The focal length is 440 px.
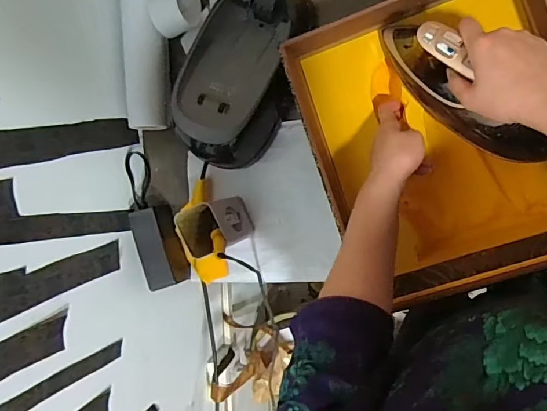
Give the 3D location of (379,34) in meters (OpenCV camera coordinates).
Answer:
(0.142, -0.226, 0.550)

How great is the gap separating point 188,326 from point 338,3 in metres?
0.698

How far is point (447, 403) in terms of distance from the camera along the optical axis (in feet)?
0.862

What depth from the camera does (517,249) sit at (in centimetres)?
47.7

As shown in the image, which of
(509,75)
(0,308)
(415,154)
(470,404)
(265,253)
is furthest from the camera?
(265,253)

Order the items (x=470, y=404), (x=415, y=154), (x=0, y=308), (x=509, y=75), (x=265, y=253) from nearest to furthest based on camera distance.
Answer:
(x=470, y=404) < (x=509, y=75) < (x=415, y=154) < (x=0, y=308) < (x=265, y=253)

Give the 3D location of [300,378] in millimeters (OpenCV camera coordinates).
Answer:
(25, 142, 372)

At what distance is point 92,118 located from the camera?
683 millimetres

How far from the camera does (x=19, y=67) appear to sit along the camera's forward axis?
570mm

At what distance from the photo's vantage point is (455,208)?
58.8 centimetres

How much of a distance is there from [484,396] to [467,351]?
0.168ft

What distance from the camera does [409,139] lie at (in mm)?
492

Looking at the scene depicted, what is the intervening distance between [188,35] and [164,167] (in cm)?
22.7

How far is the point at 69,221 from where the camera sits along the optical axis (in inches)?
26.09

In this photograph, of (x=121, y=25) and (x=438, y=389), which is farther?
(x=121, y=25)

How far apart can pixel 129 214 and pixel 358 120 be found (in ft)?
1.307

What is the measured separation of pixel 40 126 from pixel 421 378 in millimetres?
551

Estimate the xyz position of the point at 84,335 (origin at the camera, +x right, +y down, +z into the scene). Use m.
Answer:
(-0.264, 0.185, 0.692)

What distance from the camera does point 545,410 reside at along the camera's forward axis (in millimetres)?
229

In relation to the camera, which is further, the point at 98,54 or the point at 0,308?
the point at 98,54

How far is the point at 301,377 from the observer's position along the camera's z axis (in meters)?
0.373

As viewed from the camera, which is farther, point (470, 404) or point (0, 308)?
point (0, 308)

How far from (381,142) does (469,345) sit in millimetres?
255
